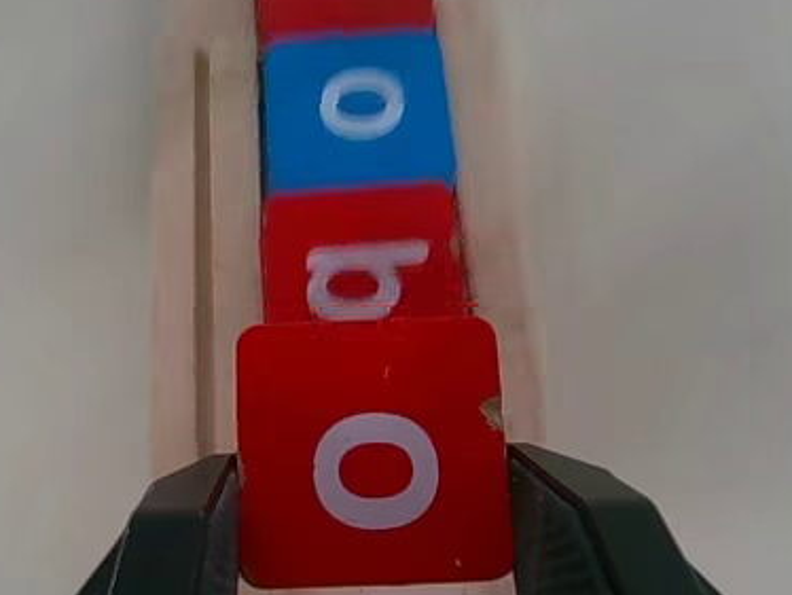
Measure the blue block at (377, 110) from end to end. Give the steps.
Actual size ~ 2.8 cm
Opposite edges: (266, 115), (448, 107)
Size in the image = sqrt((448 - 266)**2 + (115 - 107)**2) = 182 px
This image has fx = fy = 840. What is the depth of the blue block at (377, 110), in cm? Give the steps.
Distance = focal length * actual size / size in the image = 840 * 2.8 / 182 = 12.9 cm
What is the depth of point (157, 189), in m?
0.145
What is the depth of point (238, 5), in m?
0.150
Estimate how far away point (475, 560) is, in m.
0.094
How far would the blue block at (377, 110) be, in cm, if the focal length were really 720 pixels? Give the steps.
Distance = focal length * actual size / size in the image = 720 * 2.8 / 182 = 11.1 cm
